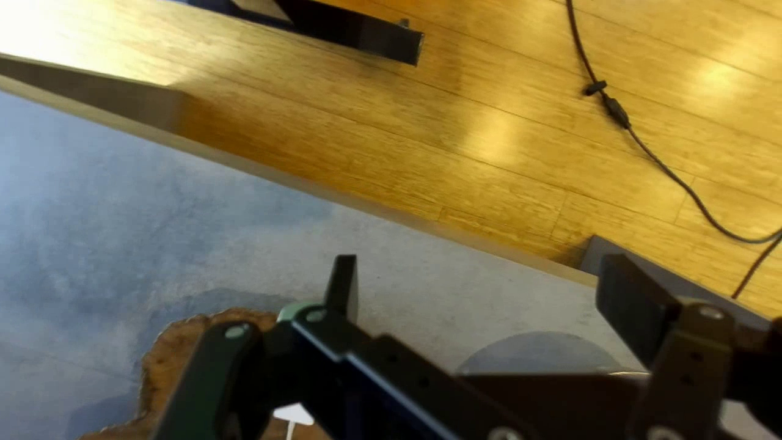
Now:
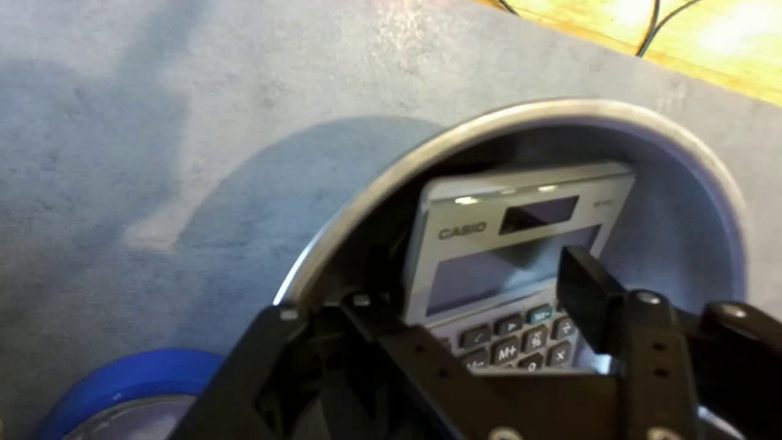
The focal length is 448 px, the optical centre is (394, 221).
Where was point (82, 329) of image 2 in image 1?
hidden
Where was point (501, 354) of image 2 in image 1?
out of view
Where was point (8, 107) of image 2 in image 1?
[428, 319]
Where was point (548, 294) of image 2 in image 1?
out of view
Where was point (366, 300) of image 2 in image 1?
on the gripper
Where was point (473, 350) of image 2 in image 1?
out of view
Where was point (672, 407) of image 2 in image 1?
on the gripper
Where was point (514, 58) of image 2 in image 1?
hidden
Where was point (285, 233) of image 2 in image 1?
hidden
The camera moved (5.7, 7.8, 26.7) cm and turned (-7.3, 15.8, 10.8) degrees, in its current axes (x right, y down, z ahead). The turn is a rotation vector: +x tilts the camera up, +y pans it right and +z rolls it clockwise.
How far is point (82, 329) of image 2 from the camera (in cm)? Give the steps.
Same point in image 1: hidden, so can't triangulate
Depth by eye: about 17.6 cm
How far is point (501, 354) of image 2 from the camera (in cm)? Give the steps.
Same point in image 1: out of view, so can't triangulate
Depth by eye: about 18.1 cm
